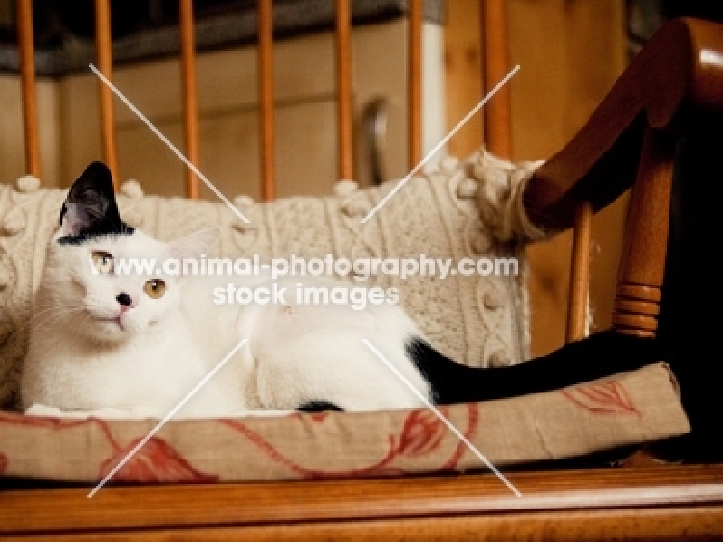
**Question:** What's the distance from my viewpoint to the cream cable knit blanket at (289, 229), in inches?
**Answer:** The cream cable knit blanket at (289, 229) appears at a camera distance of 45.1 in.

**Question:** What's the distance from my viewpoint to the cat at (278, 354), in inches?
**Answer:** The cat at (278, 354) appears at a camera distance of 37.5 in.

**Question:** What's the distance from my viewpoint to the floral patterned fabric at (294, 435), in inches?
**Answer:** The floral patterned fabric at (294, 435) appears at a camera distance of 29.2 in.

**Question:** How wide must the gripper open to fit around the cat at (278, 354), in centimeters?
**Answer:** The estimated width of the cat at (278, 354) is 13.0 cm.

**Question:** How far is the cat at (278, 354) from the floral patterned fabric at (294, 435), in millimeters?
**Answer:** The estimated distance from the floral patterned fabric at (294, 435) to the cat at (278, 354) is 213 mm.

